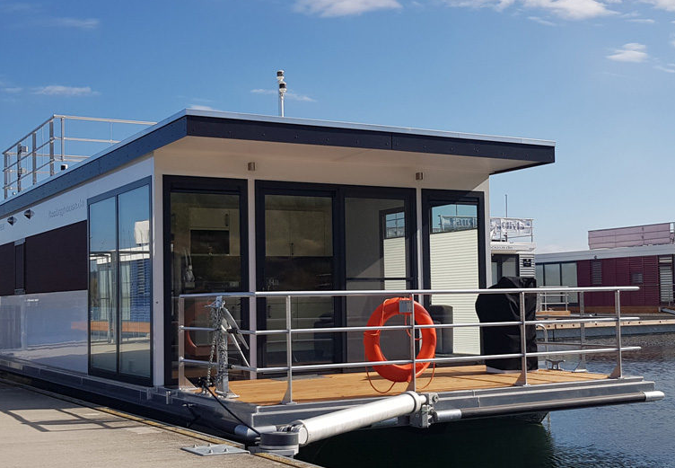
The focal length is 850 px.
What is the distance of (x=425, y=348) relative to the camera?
740cm

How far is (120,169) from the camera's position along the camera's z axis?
8595 mm

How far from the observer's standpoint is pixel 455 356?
940 cm

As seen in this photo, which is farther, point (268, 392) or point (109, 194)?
point (109, 194)

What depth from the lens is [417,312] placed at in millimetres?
7457

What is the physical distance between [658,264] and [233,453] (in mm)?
28644

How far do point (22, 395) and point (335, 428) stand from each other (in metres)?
5.53

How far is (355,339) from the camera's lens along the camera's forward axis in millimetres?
8956

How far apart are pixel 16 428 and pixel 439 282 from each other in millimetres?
4601

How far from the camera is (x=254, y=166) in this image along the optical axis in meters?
8.42

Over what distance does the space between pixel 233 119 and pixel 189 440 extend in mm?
2804

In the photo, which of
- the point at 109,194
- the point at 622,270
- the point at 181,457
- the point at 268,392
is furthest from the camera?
the point at 622,270

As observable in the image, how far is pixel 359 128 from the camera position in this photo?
8072 millimetres

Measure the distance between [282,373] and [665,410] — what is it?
229 inches

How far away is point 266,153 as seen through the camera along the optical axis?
8.23m

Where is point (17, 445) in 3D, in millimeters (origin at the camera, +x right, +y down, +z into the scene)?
(-2378, 1567, 6165)

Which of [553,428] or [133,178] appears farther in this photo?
[553,428]

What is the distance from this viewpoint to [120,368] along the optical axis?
867cm

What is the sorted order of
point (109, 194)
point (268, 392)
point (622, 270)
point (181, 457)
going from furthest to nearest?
point (622, 270) > point (109, 194) > point (268, 392) > point (181, 457)

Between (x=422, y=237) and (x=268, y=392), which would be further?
(x=422, y=237)

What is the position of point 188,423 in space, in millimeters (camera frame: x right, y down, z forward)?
(-1257, 1603, 7094)

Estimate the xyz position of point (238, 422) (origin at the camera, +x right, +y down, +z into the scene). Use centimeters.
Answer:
(-74, 140, 624)

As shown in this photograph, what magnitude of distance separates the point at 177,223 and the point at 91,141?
3.42 metres
